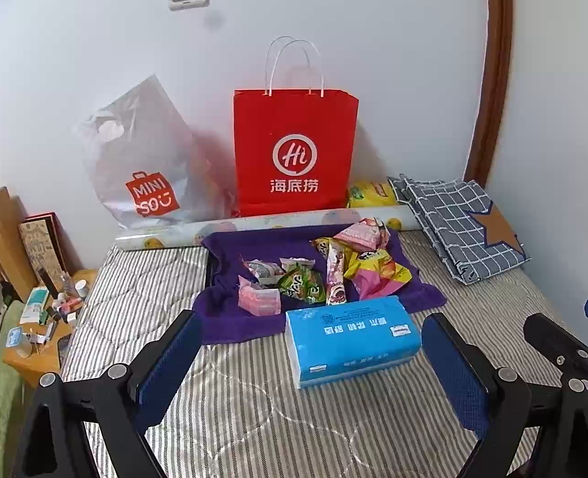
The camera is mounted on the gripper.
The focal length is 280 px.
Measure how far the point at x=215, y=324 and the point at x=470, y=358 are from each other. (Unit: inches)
12.8 in or so.
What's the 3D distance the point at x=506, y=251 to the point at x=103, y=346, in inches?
About 31.0 in apart.
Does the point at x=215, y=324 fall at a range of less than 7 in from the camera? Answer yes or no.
no
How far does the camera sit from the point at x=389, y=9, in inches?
It's 18.1 in away.
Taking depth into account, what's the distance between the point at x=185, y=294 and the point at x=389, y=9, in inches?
29.0 in
